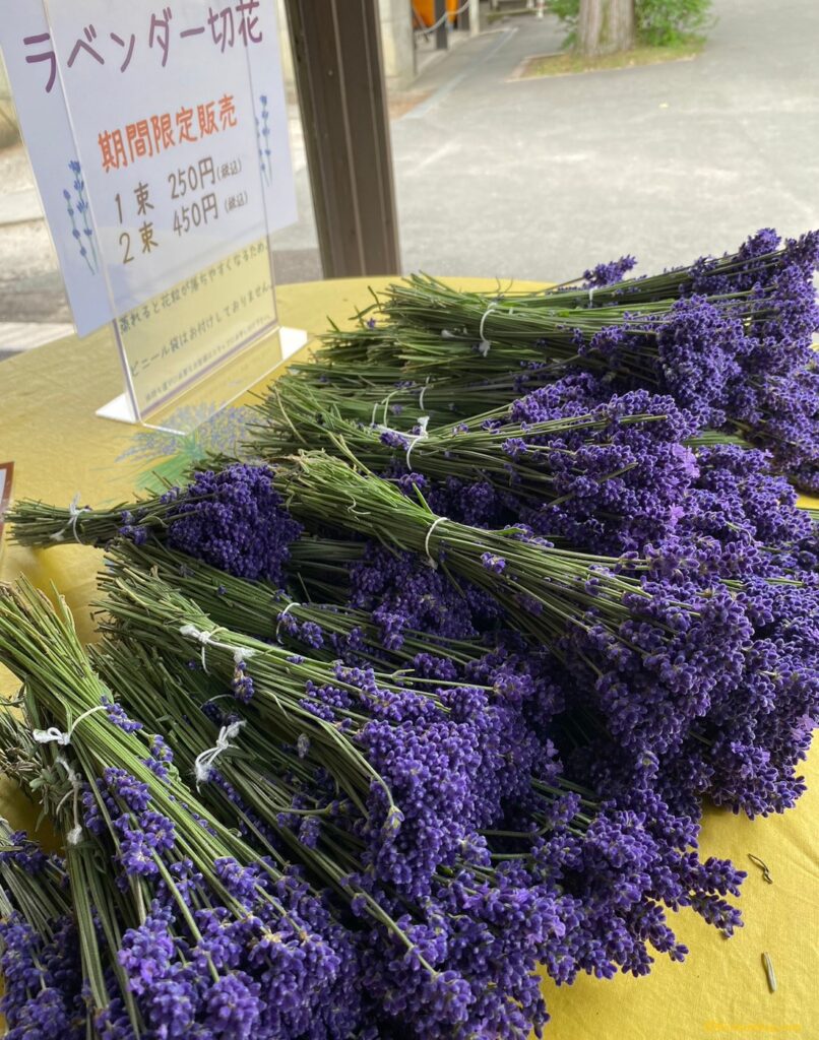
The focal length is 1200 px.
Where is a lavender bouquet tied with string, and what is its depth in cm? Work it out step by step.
Position in the image: (181, 521)
Endpoints: (8, 521), (298, 525)
Span in the image = sqrt((298 - 8)^2 + (525 - 521)^2) = 290 px
True span ≈ 18.0 cm
Distance from the camera = focal length * true span / span in the image = 1200 * 18.0 / 290 = 74.5 cm
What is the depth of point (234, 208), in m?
1.103
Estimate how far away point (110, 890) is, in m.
0.588
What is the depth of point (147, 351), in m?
1.038
